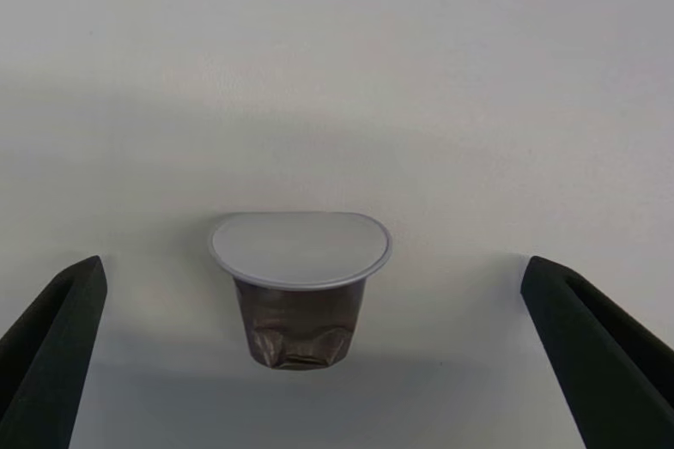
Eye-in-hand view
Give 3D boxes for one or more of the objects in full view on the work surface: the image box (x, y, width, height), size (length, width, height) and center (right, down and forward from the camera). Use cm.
- brown coffee capsule: [210, 212, 180, 158]; [3.5, 3.0, 3.3]; [-0.8, 1.4, 11.5] cm

